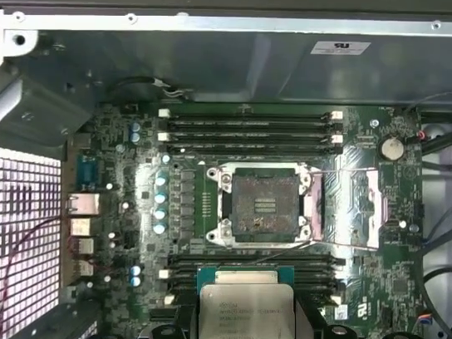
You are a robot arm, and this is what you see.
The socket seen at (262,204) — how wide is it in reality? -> 9.0 centimetres
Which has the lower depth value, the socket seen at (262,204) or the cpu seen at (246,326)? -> The cpu
